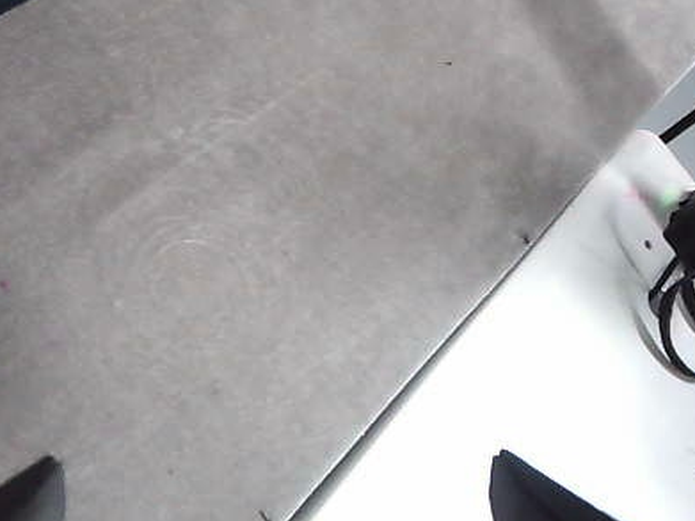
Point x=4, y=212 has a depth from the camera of 12.1 inches.
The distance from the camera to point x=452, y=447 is 15.3 inches.
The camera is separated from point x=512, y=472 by 4.4 inches.
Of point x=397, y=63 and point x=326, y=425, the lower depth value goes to point x=326, y=425.
